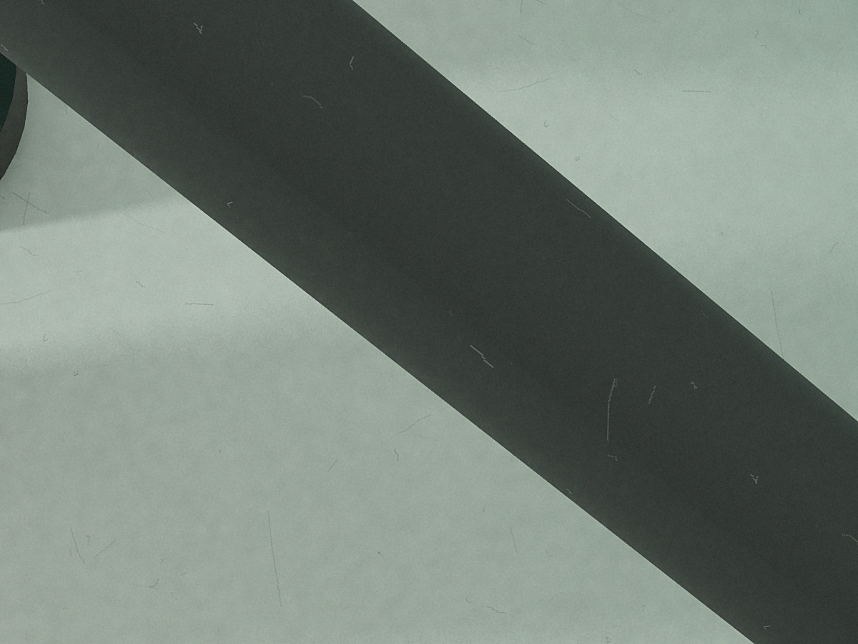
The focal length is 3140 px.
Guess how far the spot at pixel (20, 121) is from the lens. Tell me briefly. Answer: Approximately 890 mm.
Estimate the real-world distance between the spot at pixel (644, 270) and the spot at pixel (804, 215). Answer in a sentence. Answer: It comes to 270 mm.
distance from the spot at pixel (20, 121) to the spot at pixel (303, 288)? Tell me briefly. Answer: Straight line: 284 mm.
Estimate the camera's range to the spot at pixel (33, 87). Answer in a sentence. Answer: That's 905 mm.
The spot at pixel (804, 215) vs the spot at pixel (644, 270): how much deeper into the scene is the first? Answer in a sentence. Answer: It's 261 mm farther away.
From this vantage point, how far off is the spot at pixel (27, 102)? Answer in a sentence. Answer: That's 899 mm.
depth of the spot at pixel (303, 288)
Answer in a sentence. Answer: The camera is 626 mm from the spot at pixel (303, 288).
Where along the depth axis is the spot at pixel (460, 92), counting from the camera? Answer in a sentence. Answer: It's 626 mm away.
